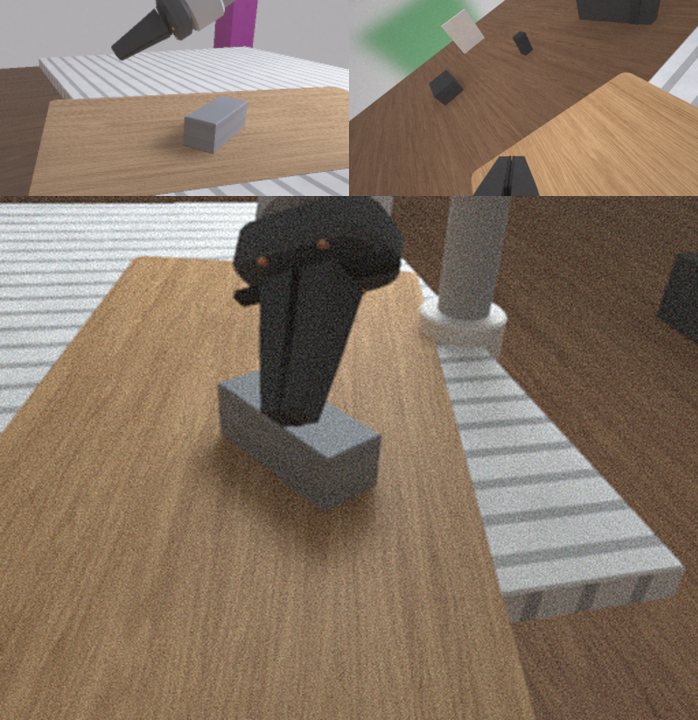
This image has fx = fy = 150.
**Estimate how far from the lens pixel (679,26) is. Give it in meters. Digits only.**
1.31

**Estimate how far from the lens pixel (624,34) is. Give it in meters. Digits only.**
1.52

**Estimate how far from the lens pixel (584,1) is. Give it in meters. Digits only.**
1.79

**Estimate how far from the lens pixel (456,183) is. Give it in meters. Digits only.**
1.28

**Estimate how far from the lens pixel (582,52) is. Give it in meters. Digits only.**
1.62

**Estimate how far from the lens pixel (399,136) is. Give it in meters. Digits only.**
2.14

